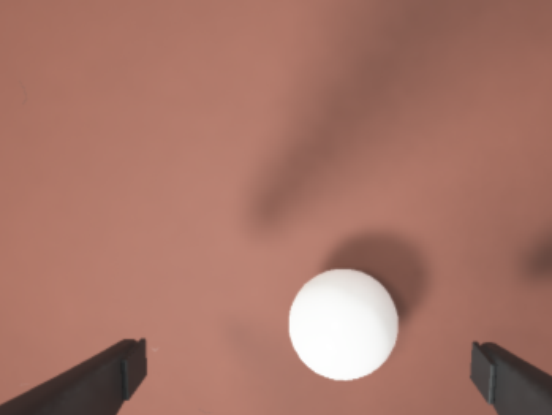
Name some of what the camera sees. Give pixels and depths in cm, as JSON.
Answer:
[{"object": "ball", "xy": [344, 323], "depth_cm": 16.5}]

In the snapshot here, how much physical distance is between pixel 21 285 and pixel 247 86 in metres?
0.148

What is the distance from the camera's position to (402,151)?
0.182 meters

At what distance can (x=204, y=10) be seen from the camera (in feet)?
0.618

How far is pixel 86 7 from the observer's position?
0.200m

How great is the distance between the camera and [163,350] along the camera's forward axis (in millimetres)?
235

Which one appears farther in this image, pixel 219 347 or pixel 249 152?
pixel 219 347

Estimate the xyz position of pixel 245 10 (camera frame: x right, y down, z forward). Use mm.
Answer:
(-10, -70, 184)

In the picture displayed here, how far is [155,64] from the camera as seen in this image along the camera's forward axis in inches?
7.83

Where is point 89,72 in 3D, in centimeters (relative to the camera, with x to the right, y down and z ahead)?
(-7.3, -5.3, 20.7)

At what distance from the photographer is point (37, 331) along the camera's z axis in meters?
0.252

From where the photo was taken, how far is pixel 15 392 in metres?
0.267

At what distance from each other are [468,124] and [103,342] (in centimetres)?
18.8

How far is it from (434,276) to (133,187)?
12.7 centimetres

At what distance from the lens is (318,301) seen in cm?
17.1

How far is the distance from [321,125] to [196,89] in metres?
0.050
